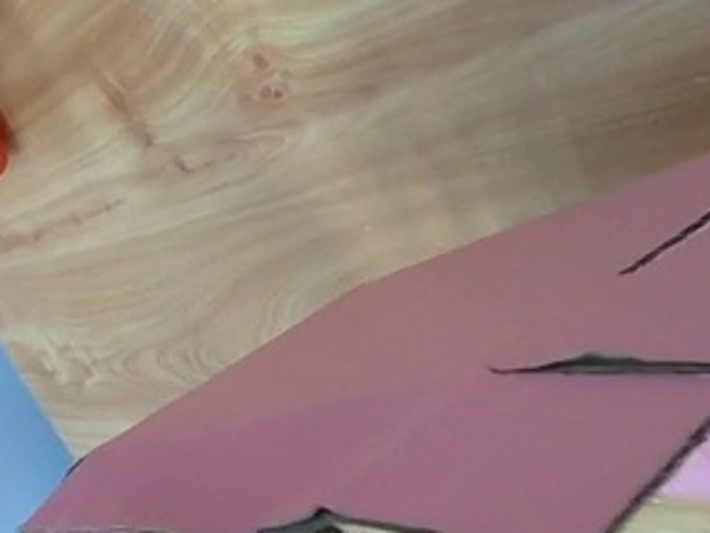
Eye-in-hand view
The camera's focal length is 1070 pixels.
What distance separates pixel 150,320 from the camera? About 50.2 cm
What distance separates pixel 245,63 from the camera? About 34.5 cm
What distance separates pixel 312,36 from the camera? About 31.9 cm
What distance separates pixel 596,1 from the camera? About 25.3 cm
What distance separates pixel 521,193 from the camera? About 29.8 cm
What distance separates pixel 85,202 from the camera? About 48.2 cm
